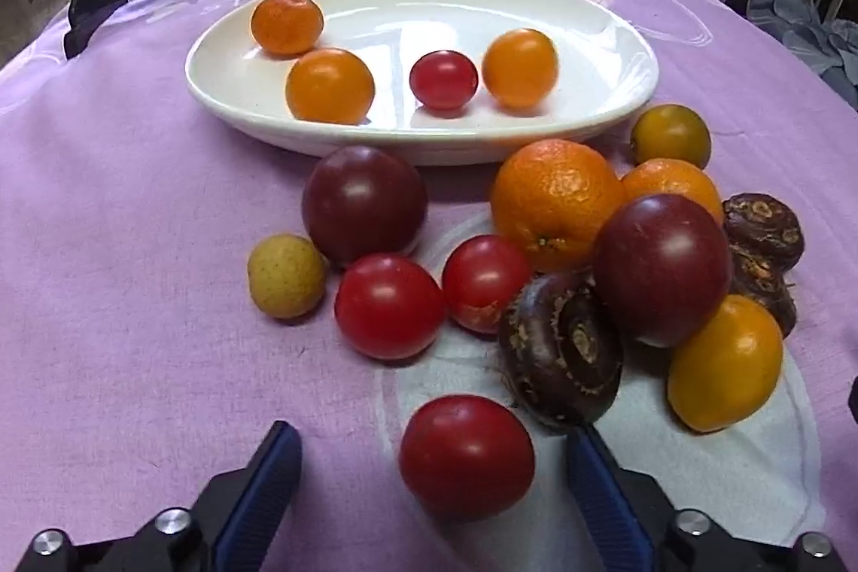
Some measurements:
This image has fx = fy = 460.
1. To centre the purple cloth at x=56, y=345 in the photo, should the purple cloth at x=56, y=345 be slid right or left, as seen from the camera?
right
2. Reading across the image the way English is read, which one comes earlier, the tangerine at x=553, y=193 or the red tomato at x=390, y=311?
the red tomato
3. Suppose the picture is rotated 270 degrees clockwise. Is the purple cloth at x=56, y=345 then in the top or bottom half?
bottom
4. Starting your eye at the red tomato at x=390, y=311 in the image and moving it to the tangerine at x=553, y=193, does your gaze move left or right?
right
